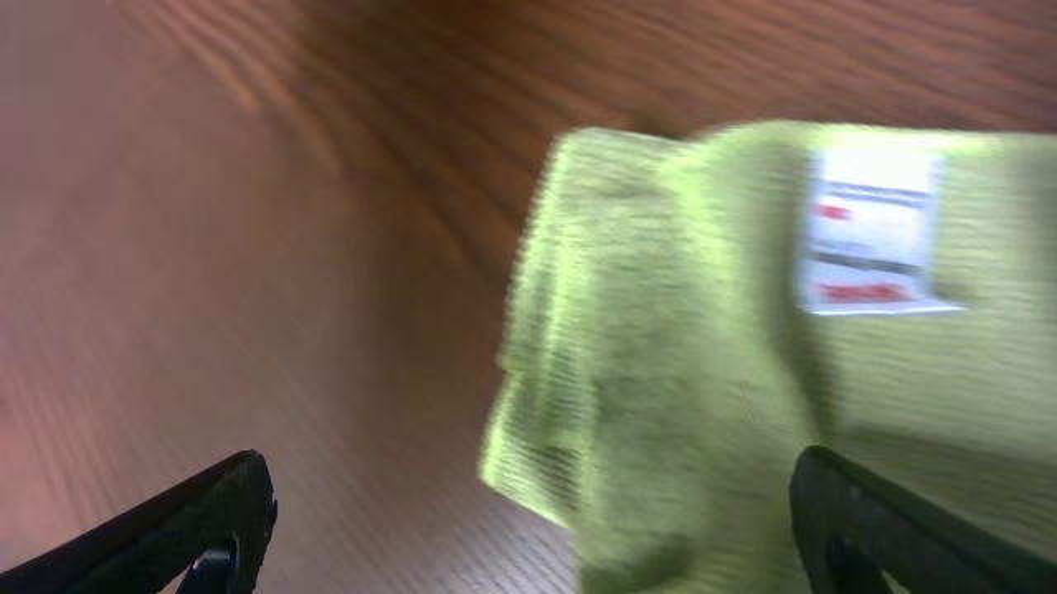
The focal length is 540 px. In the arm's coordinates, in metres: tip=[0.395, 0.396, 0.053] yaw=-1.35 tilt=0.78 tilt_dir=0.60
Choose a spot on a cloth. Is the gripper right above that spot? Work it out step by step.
Cloth: pixel (677, 385)
Where the gripper would land: (585, 479)
Gap right in the picture ≈ 0.025 m
Gap up in the picture ≈ 0.023 m
Picture right, in the arm's axes = (cos(yaw), sin(yaw)) = (cos(-1.35), sin(-1.35)) = (0.219, -0.976)
Picture up, in the arm's axes = (-sin(yaw), cos(yaw)) = (0.976, 0.219)
Move = gap right × picture right + gap up × picture up = 0.025 × (0.219, -0.976) + 0.023 × (0.976, 0.219) = (0.028, -0.019) m
Goal = tip + move = (0.395, 0.396) + (0.028, -0.019) = (0.423, 0.377) m
Length of the move = √(0.028² + (-0.019)²) = 0.034 m
Lined up (within 0.02 m)? 0.034 ≥ 0.02, so no
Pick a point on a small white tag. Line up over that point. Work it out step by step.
Small white tag: pixel (876, 188)
Where the gripper would land: (585, 479)
Gap right in the picture ≈ 0.075 m
Gap up in the picture ≈ 0.069 m
Picture right, in the arm's axes = (cos(yaw), sin(yaw)) = (cos(-1.35), sin(-1.35)) = (0.219, -0.976)
Picture up, in the arm's axes = (-sin(yaw), cos(yaw)) = (0.976, 0.219)
Move = gap right × picture right + gap up × picture up = 0.075 × (0.219, -0.976) + 0.069 × (0.976, 0.219) = (0.084, -0.058) m
Goal = tip + move = (0.395, 0.396) + (0.084, -0.058) = (0.479, 0.338) m
Length of the move = √(0.084² + (-0.058)²) = 0.102 m
Lined up to begin with (within 0.02 m)? 0.102 ≥ 0.02, so no
